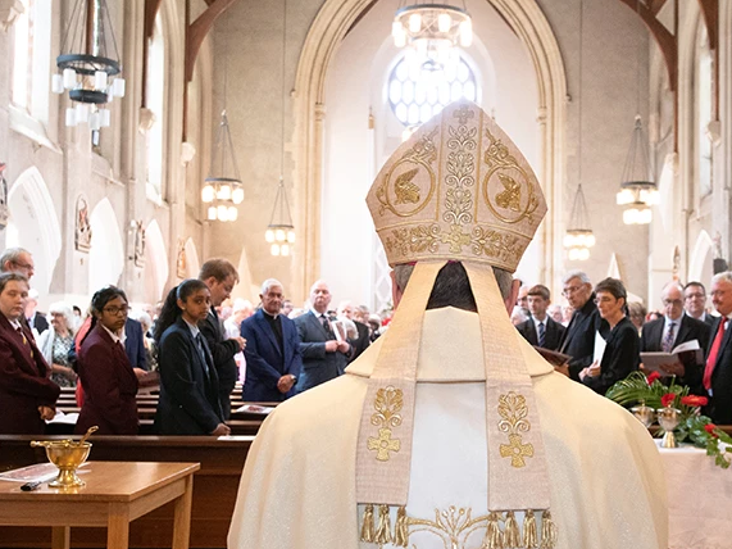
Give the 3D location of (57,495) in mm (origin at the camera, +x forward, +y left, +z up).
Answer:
(3061, 823, -593)

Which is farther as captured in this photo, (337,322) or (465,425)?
(337,322)

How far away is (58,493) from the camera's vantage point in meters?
3.07

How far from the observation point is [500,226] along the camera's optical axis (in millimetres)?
2008

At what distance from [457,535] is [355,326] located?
36.8 ft

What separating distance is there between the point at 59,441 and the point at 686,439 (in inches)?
102

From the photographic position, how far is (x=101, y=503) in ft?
10.1

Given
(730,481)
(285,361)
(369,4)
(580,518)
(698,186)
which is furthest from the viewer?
(369,4)

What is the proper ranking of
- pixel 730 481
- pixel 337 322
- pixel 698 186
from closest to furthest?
pixel 730 481 < pixel 337 322 < pixel 698 186

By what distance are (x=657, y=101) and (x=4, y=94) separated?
12991 mm

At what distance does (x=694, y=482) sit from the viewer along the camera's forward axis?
441cm

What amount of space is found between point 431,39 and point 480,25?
10130 millimetres

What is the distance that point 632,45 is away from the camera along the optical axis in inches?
857

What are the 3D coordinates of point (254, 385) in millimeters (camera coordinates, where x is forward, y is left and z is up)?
(7736, 756, -759)

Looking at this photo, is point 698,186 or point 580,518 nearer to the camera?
point 580,518

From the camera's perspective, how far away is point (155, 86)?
19.1 metres

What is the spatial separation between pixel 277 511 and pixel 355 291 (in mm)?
21321

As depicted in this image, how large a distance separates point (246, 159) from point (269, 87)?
145 cm

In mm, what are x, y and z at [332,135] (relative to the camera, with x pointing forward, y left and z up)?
(23732, 677, 2895)

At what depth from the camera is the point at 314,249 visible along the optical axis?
73.5ft

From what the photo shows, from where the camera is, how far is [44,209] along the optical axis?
1427 centimetres

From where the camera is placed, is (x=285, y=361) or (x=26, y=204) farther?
(x=26, y=204)

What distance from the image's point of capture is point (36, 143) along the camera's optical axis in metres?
13.9
